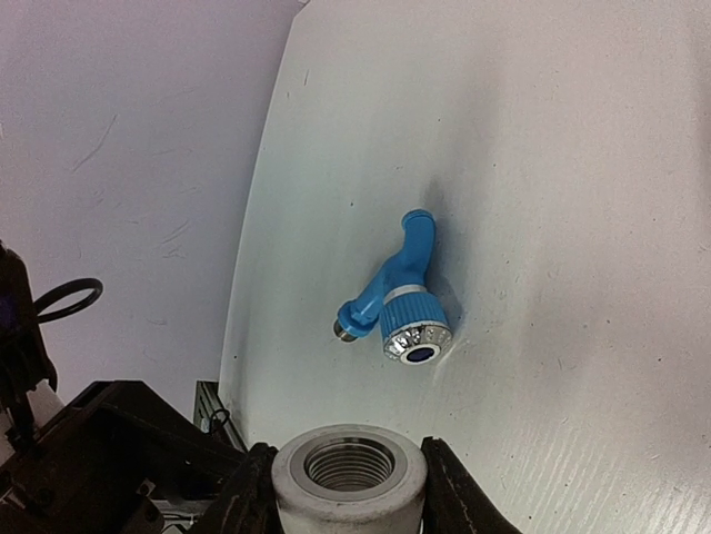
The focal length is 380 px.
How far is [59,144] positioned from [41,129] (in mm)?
44

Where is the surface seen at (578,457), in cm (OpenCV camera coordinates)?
(10.2, 8.4, 13.4)

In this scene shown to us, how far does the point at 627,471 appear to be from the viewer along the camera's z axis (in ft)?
0.370

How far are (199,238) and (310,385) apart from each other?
374 millimetres

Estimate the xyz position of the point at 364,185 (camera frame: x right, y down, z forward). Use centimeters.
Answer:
(1.5, -6.9, 31.7)

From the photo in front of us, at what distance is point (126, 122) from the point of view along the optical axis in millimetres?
522

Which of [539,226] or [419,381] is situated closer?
[539,226]

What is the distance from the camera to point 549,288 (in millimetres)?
164

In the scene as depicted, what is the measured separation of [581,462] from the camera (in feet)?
0.432

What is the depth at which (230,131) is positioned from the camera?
1.999ft

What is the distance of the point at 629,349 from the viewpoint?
0.125 meters

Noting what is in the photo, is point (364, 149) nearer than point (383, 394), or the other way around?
point (383, 394)

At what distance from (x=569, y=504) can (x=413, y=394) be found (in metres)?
0.120

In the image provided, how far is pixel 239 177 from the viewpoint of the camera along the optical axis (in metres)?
0.628

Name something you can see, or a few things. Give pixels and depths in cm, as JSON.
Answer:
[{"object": "white fitting", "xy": [350, 473], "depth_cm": 9.2}, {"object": "tabletop", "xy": [556, 167], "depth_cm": 16.7}]

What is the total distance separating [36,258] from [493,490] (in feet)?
2.194

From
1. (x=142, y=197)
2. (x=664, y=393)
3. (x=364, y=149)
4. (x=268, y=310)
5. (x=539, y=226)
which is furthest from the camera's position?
(x=142, y=197)

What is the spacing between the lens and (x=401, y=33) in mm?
300
